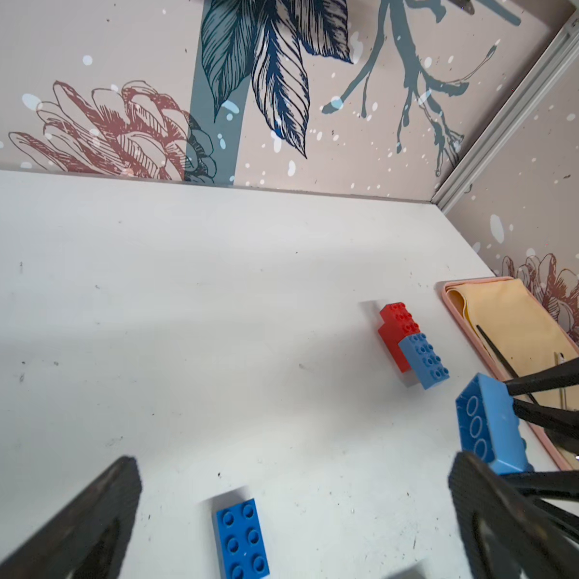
Were the studs-up blue brick @ [237, 519] and the blue lego brick @ [417, 348] swapped, would the camera then see the blue lego brick @ [417, 348] to the left or right of the studs-up blue brick @ [237, 519]?
left

Does the blue lego brick @ [417, 348] lie within pixel columns 0 to width / 2?
no

When laying out callouts, which side of the studs-up blue brick @ [237, 519], right or left, is farther from the gripper?
left

